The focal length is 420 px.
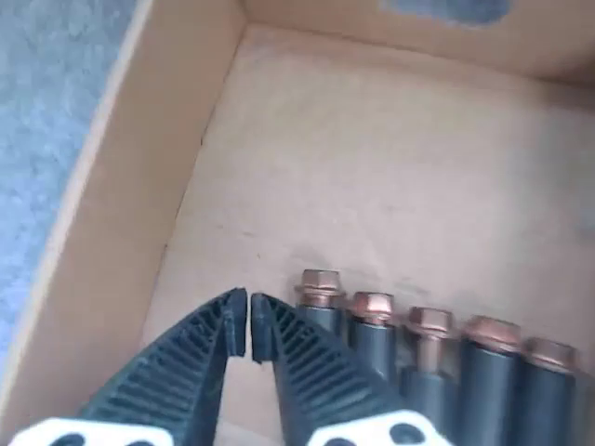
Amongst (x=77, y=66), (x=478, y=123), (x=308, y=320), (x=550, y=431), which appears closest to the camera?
(x=308, y=320)

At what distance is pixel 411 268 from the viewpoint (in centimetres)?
18.5

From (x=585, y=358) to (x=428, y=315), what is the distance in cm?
6.4

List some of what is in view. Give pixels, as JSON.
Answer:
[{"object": "cardboard box", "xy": [112, 224]}]

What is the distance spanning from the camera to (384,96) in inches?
7.88

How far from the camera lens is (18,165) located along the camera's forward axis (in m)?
0.237

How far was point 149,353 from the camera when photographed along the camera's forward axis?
0.318 feet

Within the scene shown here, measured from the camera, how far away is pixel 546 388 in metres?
0.151

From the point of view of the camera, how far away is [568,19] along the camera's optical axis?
15.3 centimetres

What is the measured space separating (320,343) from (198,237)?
0.116 m

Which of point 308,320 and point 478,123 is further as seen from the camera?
point 478,123

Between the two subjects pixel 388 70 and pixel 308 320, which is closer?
pixel 308 320

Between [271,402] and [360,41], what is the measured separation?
0.173 metres

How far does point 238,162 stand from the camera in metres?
0.207

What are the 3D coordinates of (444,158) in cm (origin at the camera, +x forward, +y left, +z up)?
(19.1, -7.0, 2.7)

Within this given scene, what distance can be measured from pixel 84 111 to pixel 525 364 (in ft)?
0.804

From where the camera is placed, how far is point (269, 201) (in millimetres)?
201

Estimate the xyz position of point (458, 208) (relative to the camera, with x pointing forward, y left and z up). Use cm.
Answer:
(18.6, -7.4, 0.4)
